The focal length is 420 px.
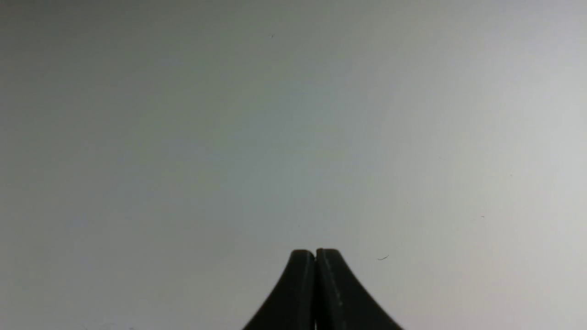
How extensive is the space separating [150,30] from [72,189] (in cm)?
16.0

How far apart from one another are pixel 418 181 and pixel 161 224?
22.9cm

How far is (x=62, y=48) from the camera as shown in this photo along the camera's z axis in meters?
0.382

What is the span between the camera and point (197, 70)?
0.380m

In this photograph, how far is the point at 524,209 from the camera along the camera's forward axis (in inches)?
14.54

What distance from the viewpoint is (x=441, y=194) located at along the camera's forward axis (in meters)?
0.370

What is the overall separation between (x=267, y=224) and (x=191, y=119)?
0.116 m

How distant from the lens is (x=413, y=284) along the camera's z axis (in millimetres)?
360

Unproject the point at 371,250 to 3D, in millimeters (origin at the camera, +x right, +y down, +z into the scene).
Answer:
(61, 68, 363)

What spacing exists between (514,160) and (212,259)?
11.08 inches

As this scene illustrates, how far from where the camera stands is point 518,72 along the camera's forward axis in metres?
0.385

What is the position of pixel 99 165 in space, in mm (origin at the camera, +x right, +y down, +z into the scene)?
(-179, -6, 368)

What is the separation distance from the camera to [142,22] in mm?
387

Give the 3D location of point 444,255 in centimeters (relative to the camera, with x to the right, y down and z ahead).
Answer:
(12.4, 7.2, 36.4)

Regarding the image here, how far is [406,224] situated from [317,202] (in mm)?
81

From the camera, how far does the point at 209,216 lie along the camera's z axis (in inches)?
14.33

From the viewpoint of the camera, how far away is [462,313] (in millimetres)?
358

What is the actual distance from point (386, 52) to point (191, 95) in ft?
0.601
